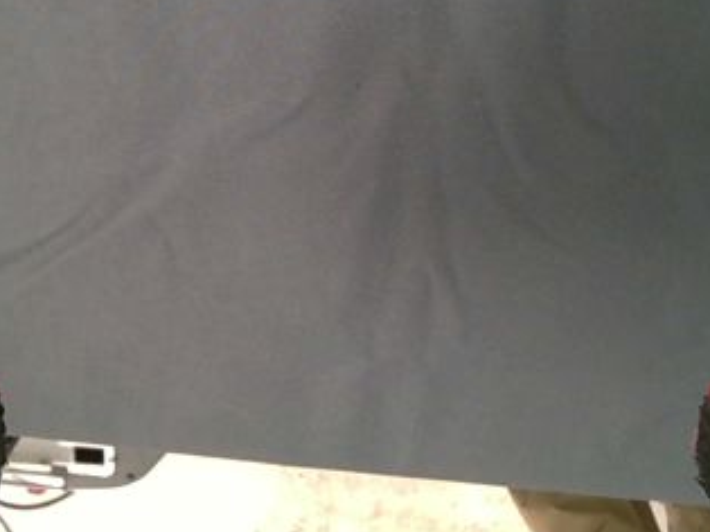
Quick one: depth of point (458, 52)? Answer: Approximately 23.6 centimetres.
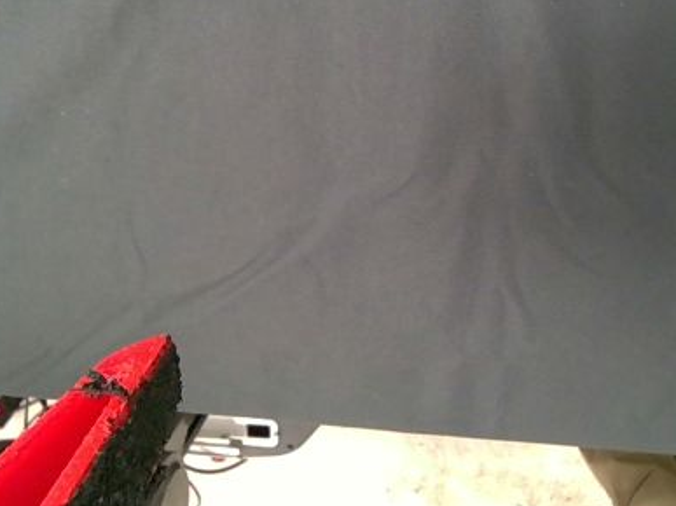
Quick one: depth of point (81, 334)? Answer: Approximately 33.1 centimetres.
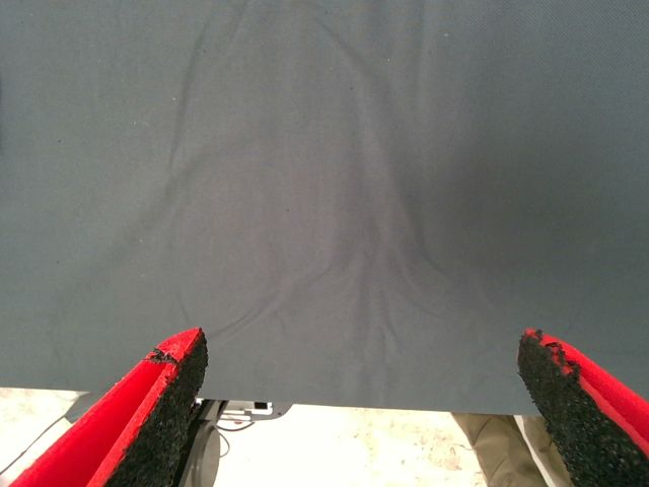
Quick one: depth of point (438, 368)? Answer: Approximately 32.9 centimetres.
